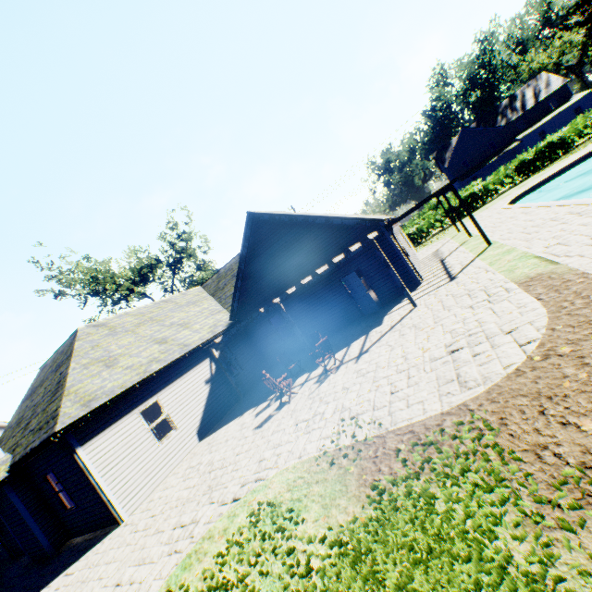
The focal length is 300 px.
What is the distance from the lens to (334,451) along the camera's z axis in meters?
5.64

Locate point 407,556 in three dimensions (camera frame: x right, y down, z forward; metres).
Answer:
(1.15, 2.68, 3.04)

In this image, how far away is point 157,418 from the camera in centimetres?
1180

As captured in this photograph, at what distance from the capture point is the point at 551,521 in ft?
8.55

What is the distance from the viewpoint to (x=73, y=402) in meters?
10.0

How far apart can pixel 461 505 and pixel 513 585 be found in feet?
2.75

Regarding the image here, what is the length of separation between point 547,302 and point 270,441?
7.08 meters

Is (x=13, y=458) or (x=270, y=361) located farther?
(x=270, y=361)

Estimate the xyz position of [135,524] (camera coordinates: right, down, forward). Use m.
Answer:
(-4.53, 6.47, 8.36)

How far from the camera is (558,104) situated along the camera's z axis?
166ft

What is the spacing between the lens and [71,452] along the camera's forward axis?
29.6ft

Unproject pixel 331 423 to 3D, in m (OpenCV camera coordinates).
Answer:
(0.81, 2.90, 6.75)

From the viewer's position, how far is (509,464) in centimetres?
331

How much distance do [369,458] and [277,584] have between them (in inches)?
81.1

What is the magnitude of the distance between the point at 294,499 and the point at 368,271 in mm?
11085

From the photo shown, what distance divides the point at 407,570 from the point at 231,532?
3.63 metres

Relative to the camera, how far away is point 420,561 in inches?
115

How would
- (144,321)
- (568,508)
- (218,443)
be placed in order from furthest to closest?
(144,321) → (218,443) → (568,508)

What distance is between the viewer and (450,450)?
13.0 feet

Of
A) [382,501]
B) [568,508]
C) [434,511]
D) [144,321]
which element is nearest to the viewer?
[568,508]

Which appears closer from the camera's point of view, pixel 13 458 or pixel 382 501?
pixel 382 501

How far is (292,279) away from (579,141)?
2737cm
